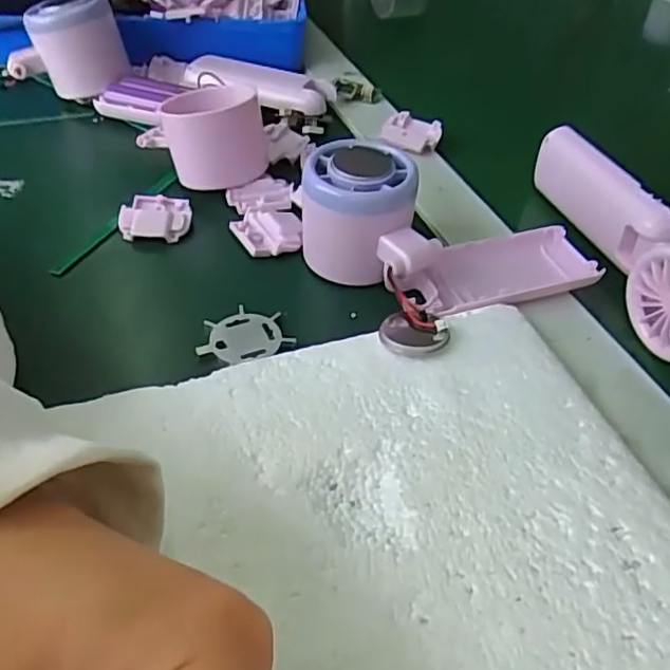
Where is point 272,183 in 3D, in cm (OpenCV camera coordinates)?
(-3.7, -8.8, 37.6)

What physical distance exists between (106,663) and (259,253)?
0.238 meters

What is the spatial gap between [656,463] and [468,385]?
8.0cm

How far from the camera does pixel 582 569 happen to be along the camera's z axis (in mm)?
214

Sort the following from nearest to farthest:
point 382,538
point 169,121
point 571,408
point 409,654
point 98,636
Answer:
point 98,636
point 409,654
point 382,538
point 571,408
point 169,121

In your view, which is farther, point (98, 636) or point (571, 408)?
point (571, 408)

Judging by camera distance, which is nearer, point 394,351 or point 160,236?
point 394,351

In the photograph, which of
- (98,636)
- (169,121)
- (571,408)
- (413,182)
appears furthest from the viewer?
(169,121)

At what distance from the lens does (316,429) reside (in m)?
0.249

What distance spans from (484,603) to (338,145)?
221 mm

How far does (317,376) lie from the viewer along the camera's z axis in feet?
0.883

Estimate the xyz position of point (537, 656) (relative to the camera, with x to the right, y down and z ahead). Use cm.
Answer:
(6.1, 9.6, 19.4)

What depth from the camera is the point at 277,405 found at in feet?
0.845

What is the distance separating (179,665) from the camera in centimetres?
13.0

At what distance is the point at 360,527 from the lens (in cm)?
22.7

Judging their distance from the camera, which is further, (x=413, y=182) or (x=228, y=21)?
(x=228, y=21)

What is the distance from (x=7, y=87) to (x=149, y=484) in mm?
399

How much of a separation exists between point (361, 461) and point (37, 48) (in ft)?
1.185

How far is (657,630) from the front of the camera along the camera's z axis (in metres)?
0.200

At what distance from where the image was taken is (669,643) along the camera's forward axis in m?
0.198

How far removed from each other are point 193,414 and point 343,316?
10.0 cm

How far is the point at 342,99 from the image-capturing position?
46.5 cm

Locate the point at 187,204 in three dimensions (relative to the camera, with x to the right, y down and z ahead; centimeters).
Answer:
(-8.2, -7.3, 36.1)
